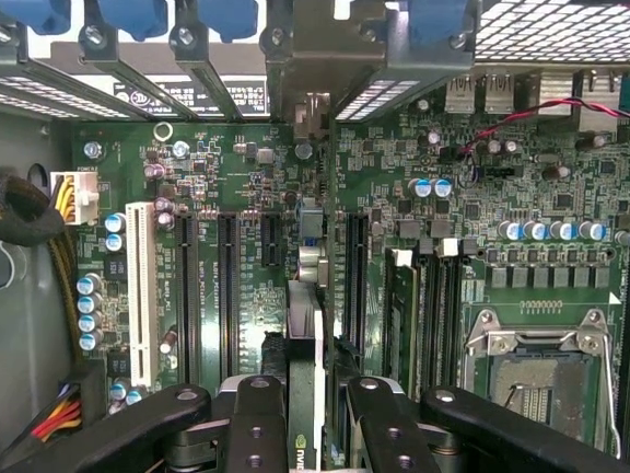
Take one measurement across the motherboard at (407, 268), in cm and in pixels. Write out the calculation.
Physical size ~ 27.3 cm
Edges: (79, 243), (626, 285)
Size in pixels = sqrt((626 - 79)**2 + (285 - 243)**2) = 549 px
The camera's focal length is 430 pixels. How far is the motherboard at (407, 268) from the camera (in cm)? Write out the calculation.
Depth = focal length * physical size / size in pixels = 430 * 27.3 / 549 = 21.4 cm
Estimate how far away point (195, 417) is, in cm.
9.2
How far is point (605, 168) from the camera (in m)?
0.210
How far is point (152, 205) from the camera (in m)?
0.201
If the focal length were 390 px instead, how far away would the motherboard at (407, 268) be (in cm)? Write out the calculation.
Depth = focal length * physical size / size in pixels = 390 * 27.3 / 549 = 19.4 cm
